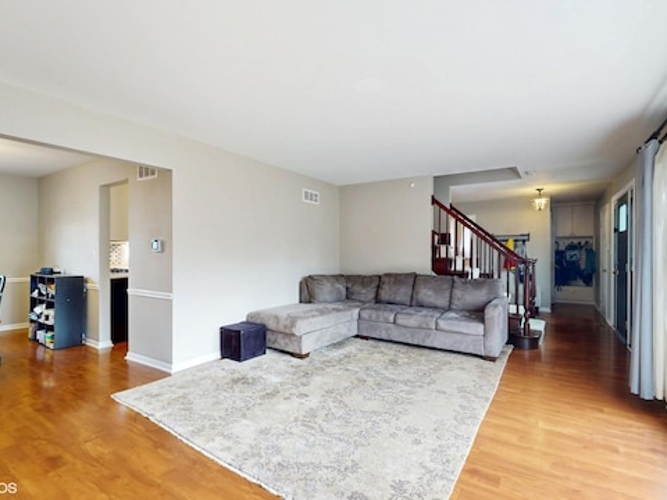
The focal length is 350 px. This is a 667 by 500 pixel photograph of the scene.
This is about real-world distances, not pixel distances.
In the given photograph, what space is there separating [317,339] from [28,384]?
9.54 ft

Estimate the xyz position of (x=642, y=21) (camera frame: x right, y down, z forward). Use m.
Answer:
(1.65, -1.21, 1.77)

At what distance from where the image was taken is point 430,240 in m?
5.64

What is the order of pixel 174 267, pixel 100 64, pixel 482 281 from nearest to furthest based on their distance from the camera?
pixel 100 64
pixel 174 267
pixel 482 281

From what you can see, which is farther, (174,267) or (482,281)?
(482,281)

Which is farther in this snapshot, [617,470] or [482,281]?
[482,281]

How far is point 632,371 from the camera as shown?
290 centimetres

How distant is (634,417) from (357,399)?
2.20 meters

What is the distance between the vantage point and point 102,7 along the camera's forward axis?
1.80 m

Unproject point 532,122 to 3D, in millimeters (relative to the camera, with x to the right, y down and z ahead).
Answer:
(1935, -1227, 3265)

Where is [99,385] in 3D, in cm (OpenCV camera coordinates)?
(-225, 131, 344)

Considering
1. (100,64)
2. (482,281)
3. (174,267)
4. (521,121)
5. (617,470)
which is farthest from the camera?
(482,281)

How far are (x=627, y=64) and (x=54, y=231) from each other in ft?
24.3

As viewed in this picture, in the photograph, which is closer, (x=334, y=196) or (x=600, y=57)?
(x=600, y=57)

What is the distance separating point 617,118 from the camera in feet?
10.2

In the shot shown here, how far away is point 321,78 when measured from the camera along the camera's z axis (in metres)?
2.49

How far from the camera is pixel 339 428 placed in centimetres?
252

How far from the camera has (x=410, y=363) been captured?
3.99m

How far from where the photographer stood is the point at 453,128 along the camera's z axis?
3.47 meters

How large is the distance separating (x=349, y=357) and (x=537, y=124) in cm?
324

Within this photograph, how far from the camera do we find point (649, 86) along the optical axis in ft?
8.12

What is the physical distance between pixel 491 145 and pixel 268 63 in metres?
2.84

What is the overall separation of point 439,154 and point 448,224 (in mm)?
1616
